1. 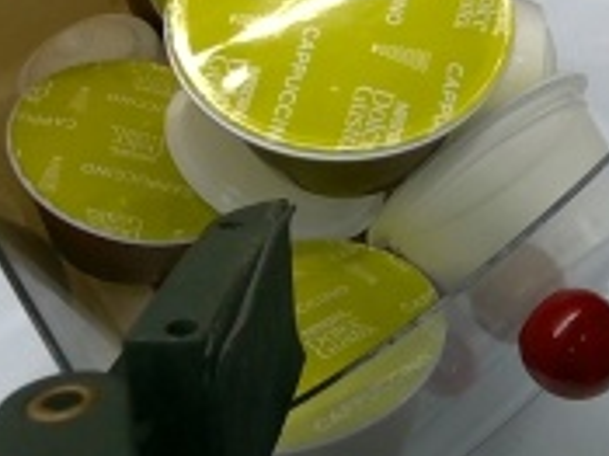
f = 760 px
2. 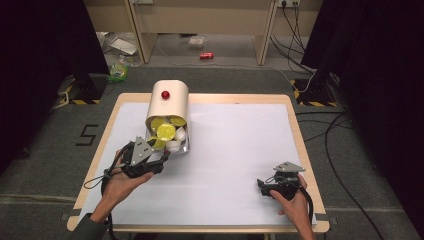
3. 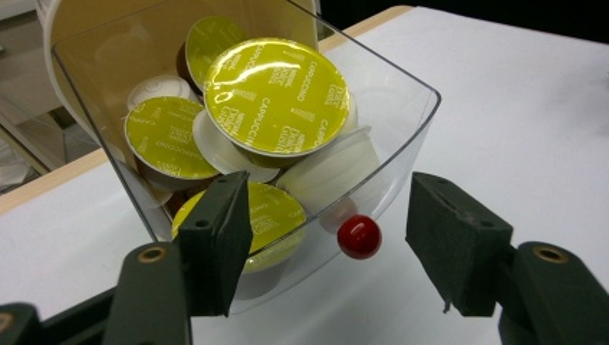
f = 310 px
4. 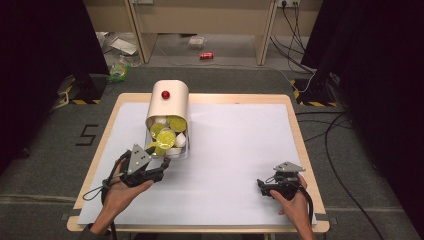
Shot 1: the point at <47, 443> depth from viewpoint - 6.5 cm
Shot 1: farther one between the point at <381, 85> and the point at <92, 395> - The point at <381, 85>
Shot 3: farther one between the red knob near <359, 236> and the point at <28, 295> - The point at <28, 295>
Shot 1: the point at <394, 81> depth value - 13.9 cm
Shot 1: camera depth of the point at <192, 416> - 7.4 cm
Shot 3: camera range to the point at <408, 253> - 23.7 cm
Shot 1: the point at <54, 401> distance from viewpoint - 7.3 cm
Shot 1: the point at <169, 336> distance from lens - 7.3 cm
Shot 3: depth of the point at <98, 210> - 33.4 cm
